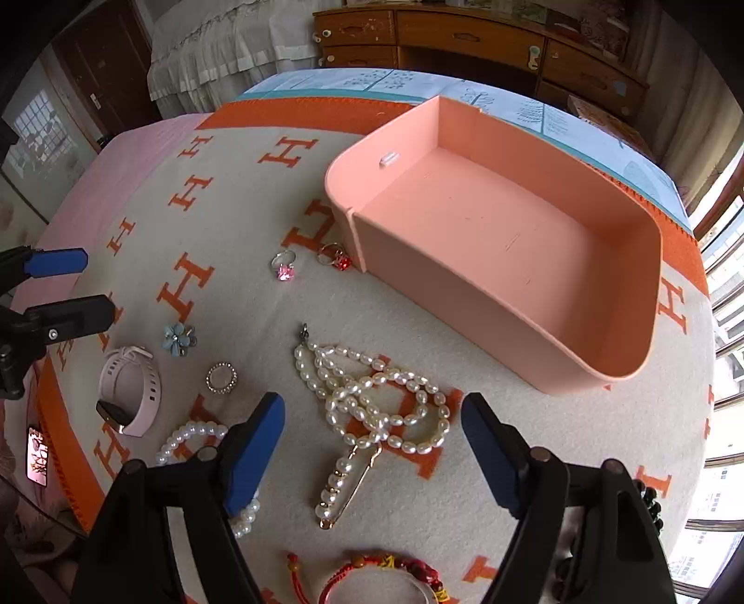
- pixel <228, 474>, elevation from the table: 67 mm
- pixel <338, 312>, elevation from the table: 0 mm
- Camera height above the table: 134 mm
